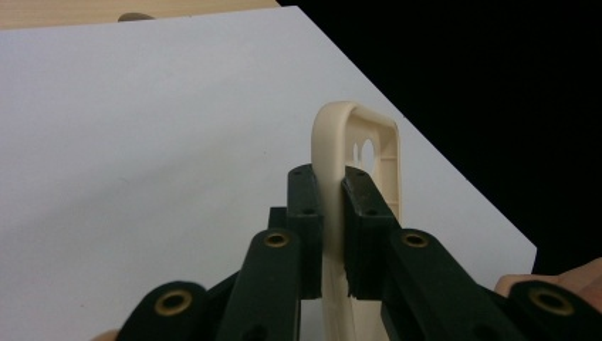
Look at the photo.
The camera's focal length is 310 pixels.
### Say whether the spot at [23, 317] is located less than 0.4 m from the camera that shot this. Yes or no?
Yes

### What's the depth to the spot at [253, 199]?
Roughly 0.272 m

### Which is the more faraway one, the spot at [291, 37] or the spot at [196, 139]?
The spot at [291, 37]

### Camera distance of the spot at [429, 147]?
Roughly 0.432 m

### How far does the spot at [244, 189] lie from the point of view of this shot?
Roughly 0.274 m

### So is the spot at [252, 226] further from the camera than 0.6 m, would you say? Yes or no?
No

